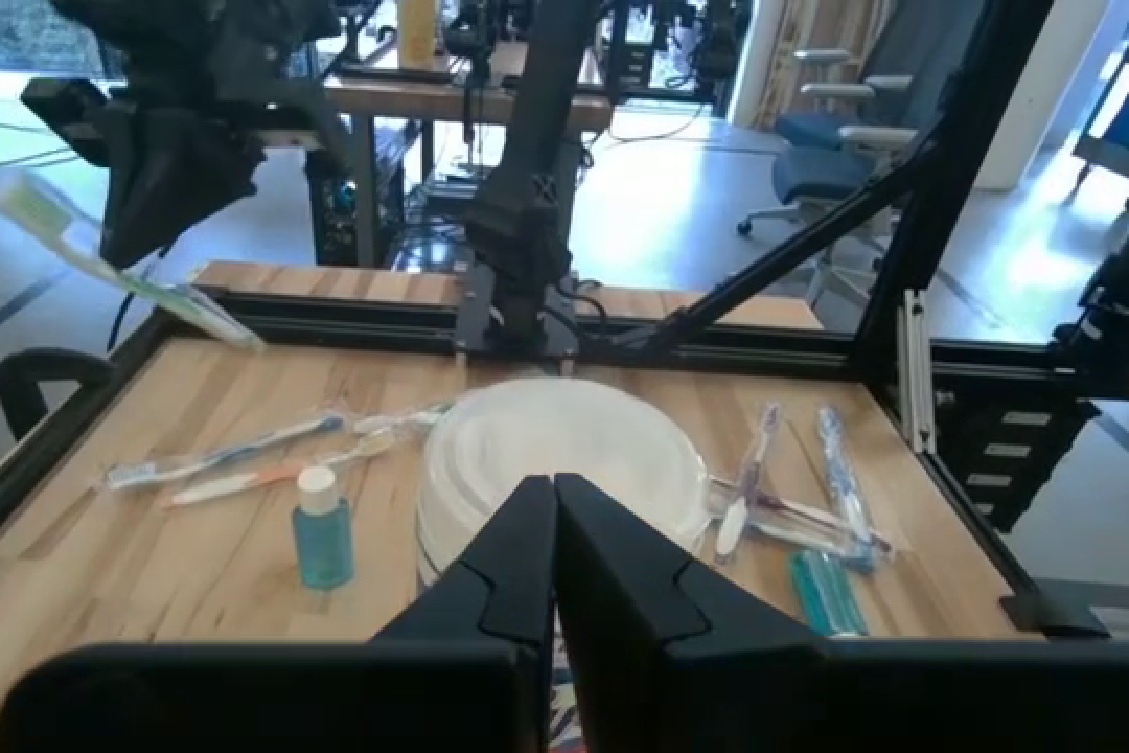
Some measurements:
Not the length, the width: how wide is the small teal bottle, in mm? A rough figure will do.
About 34 mm, judging by the image.
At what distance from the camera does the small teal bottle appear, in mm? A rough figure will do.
Its depth is about 409 mm.
